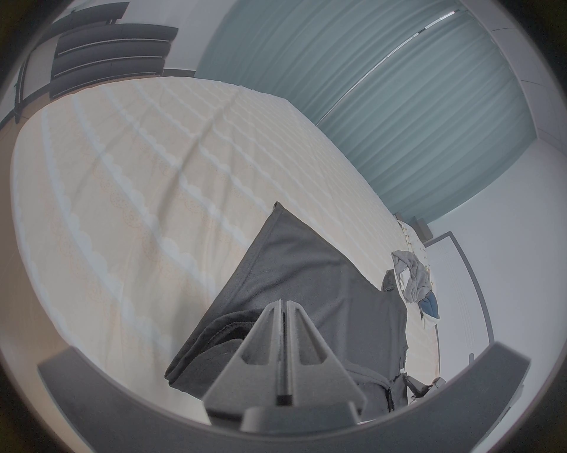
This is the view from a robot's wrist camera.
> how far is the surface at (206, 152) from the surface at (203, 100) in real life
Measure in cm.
Straight line: 24.5 cm.
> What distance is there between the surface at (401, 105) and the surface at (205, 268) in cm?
I'd say 172.9 cm.
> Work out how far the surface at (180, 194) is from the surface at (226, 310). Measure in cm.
I get 15.6 cm.
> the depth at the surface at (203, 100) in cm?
Estimated at 32.0 cm.
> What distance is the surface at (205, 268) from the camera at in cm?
Approximately 15.9 cm.
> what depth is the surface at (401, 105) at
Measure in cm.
89.4 cm from the camera.
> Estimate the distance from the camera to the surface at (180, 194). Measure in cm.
Looks like 17.9 cm.
